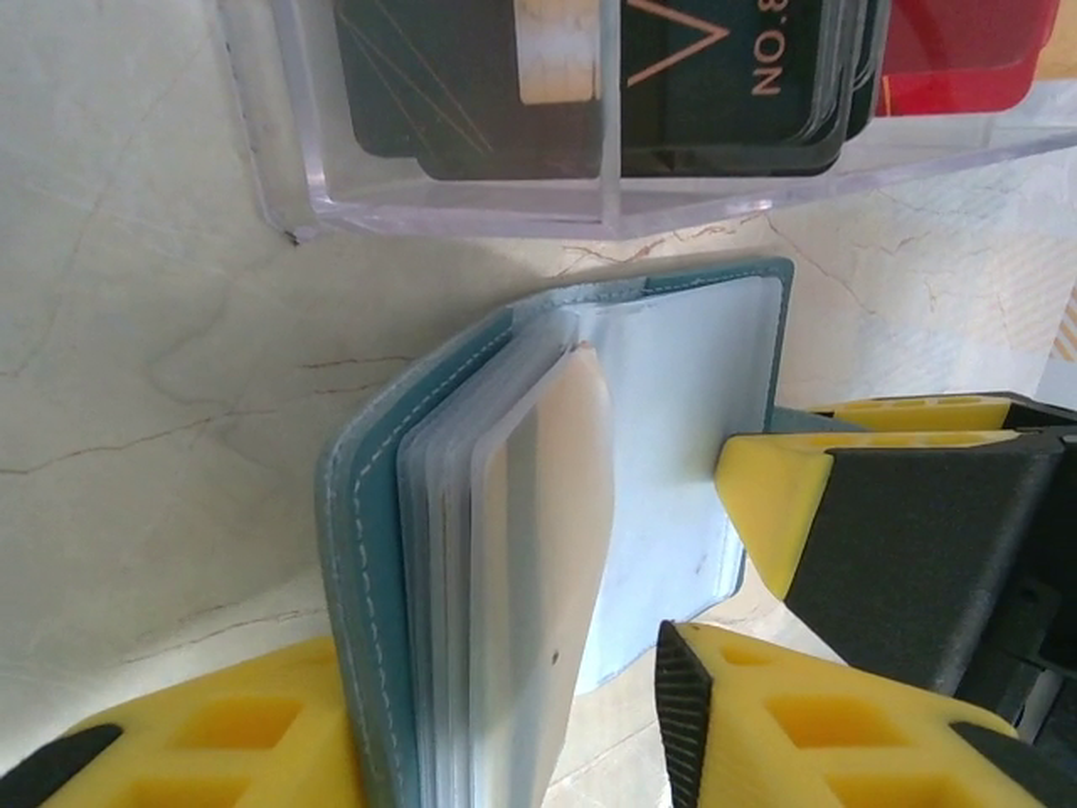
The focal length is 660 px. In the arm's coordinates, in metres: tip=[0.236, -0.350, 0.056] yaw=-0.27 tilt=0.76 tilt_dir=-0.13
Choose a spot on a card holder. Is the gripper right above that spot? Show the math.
Card holder: at (709, 374)
Going straight down, the gripper lands at: (389, 550)
Gap right in the image ≈ 0.088 m
Gap up in the image ≈ 0.015 m
Image right, in the arm's axes = (cos(yaw), sin(yaw)) = (cos(-0.27), sin(-0.27)) = (0.964, -0.267)
Image up, in the arm's axes = (-sin(yaw), cos(yaw)) = (0.267, 0.964)
Move = gap right * image right + gap up * image up = 0.088 * (0.964, -0.267) + 0.015 * (0.267, 0.964) = (0.089, -0.009) m
Target = tip + move = (0.236, -0.350) + (0.089, -0.009) = (0.325, -0.359) m
Length of the move = sqrt(0.089^2 + (-0.009)^2) = 0.089 m
Lined up (within 0.02 m)? 0.089 >= 0.02, so no
